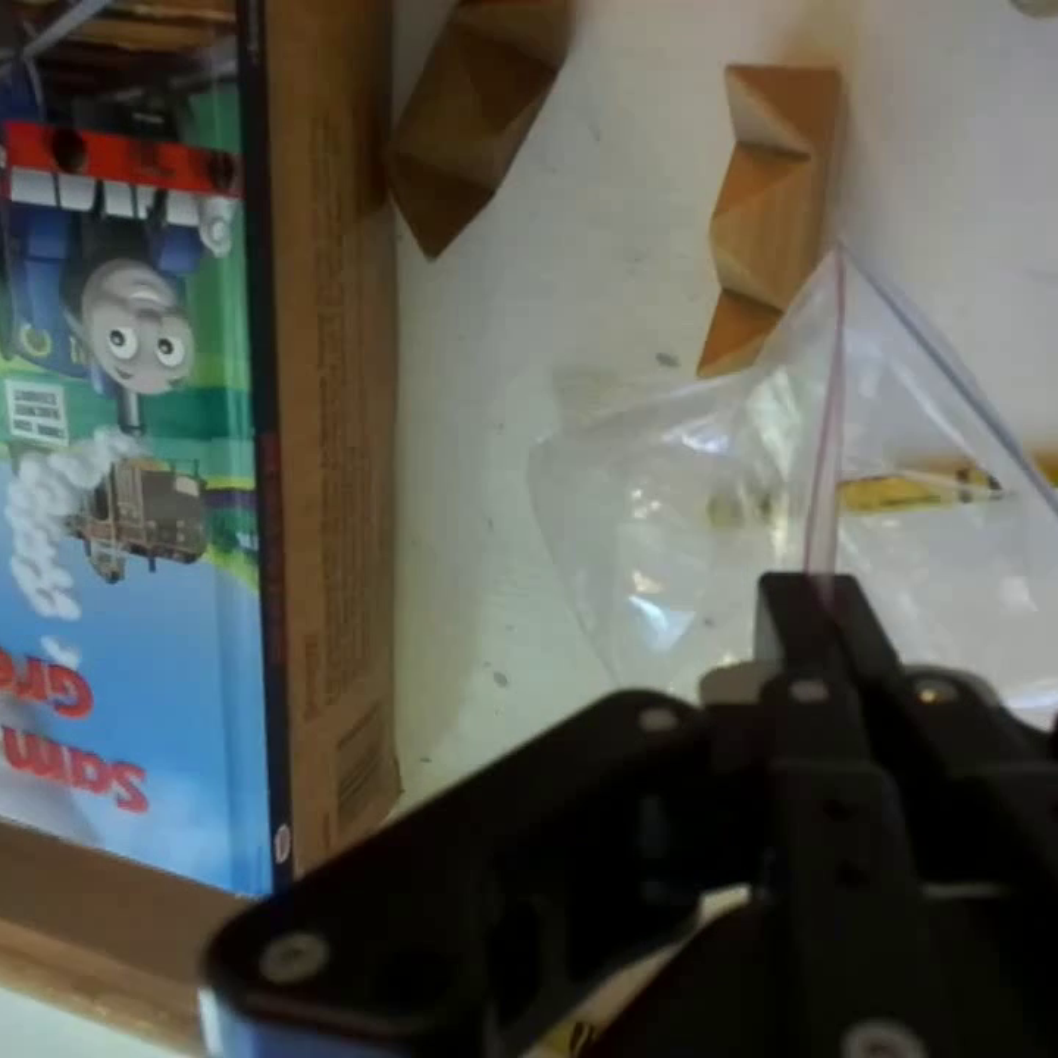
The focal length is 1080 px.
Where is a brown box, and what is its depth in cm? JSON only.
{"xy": [337, 366], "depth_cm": 24.5}
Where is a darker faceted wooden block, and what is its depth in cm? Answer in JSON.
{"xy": [476, 124], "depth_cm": 23.1}
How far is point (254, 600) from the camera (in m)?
0.241
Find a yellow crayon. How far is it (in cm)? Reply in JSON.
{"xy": [939, 487], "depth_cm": 24.1}
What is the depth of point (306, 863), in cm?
28.2
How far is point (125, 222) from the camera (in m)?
0.215
